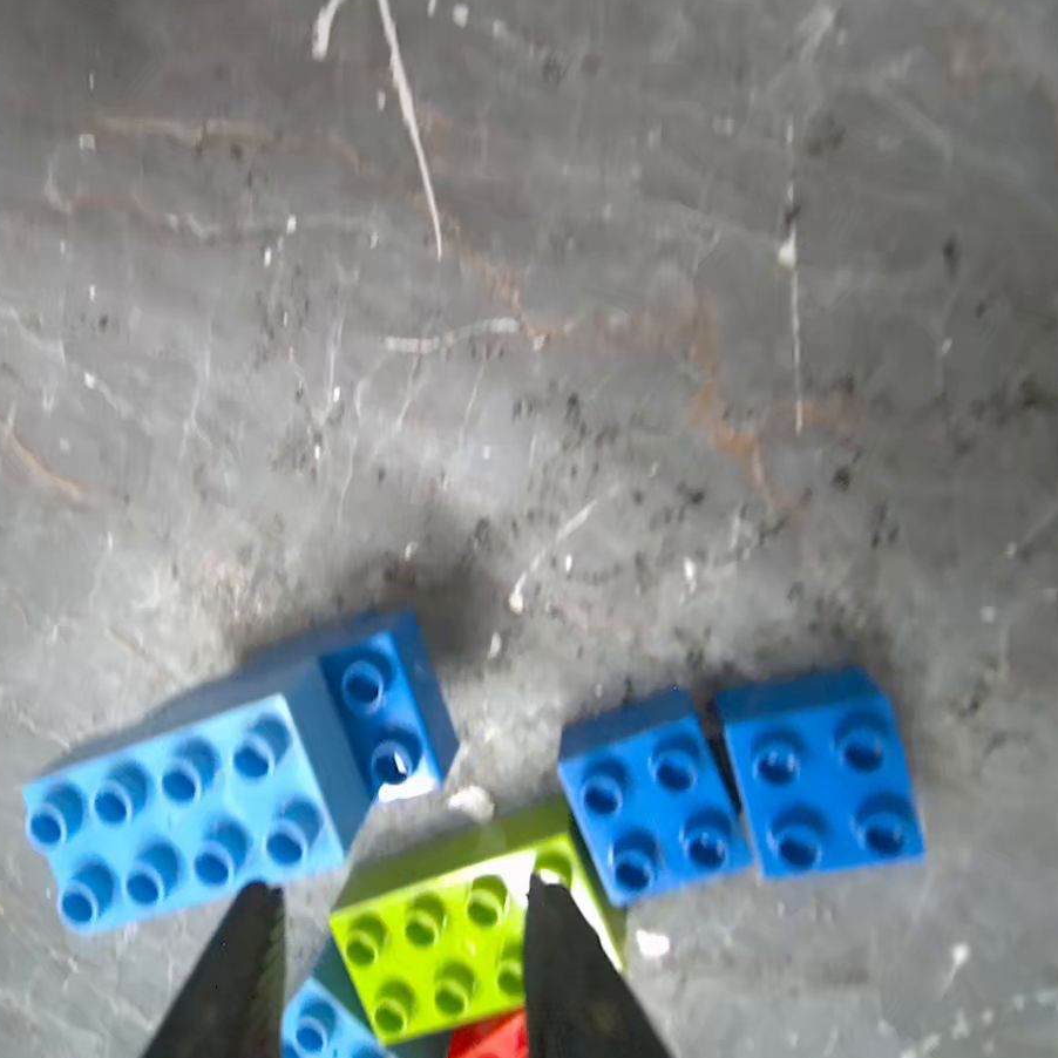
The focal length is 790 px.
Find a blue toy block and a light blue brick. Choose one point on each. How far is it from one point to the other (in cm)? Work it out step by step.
Blue toy block: pixel (653, 805), depth ≈ 16.8 cm
Light blue brick: pixel (215, 800), depth ≈ 15.1 cm
Offset across the image ≈ 8.9 cm
Depth offset = 16.8 − 15.1 = 1.7 cm
Total distance = √(offset across the image² + depth offset²) = √(8.9² + 1.7²) = 9.1 cm
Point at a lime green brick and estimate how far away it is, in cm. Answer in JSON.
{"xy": [426, 922], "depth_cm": 18.0}
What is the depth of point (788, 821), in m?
0.16
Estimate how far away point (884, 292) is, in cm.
16.5
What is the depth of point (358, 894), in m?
0.19
